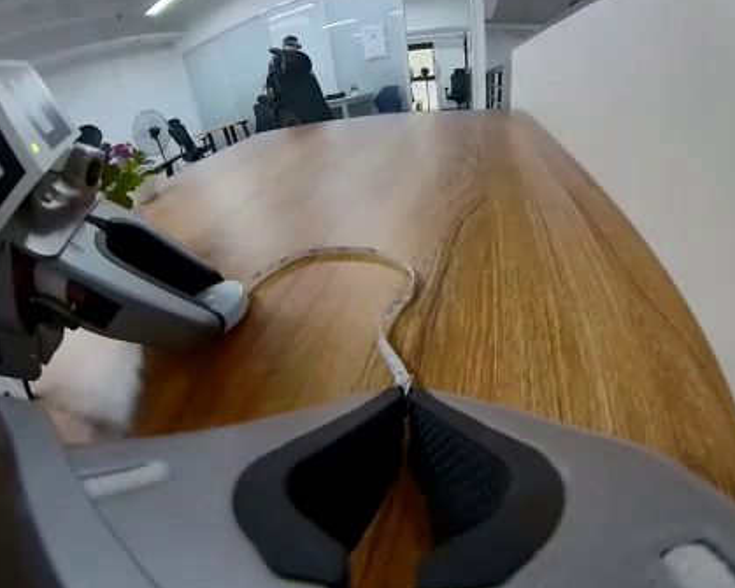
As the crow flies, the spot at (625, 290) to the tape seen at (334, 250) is 8 in.
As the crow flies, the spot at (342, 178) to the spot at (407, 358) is 11 in.
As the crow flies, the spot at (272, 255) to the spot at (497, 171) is 11 in.
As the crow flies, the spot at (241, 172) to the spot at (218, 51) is 212 in.
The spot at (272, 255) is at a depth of 9 in.
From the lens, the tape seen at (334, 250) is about 9 in away.
